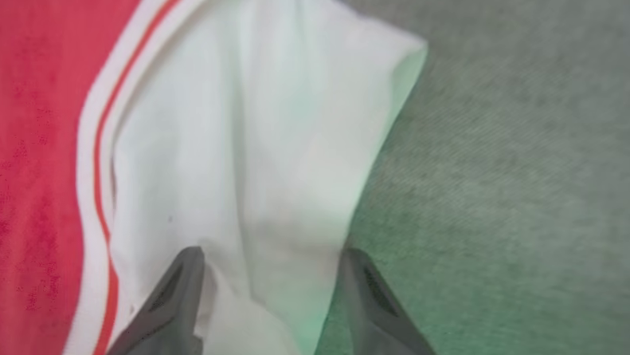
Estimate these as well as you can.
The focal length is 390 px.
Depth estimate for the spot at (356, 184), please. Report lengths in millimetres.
Its depth is about 109 millimetres.
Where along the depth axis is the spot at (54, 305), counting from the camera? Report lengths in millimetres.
Close to 114 millimetres.
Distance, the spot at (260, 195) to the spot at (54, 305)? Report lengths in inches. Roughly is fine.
I'd say 3 inches.
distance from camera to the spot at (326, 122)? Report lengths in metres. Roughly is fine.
Around 0.11 metres.
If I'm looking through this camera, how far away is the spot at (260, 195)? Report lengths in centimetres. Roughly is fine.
Looks like 11 centimetres.
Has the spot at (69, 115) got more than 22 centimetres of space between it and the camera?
No.
